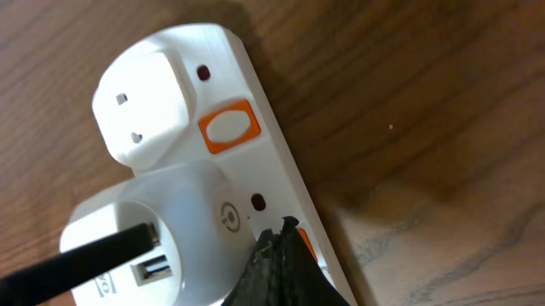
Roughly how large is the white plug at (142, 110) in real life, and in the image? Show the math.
Real span ~ 4.3 cm
Edges: (124, 62), (160, 157)
Span in pixels = sqrt((160 - 124)**2 + (157 - 62)**2) = 102 px
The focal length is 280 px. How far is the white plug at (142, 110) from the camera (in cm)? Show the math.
Depth = focal length * real span / span in pixels = 280 * 4.3 / 102 = 11.8 cm
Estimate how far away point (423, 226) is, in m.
0.107
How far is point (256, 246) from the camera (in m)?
0.083
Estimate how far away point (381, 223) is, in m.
0.112
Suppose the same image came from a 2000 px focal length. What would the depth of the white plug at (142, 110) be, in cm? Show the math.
Depth = focal length * real span / span in pixels = 2000 * 4.3 / 102 = 84.3 cm
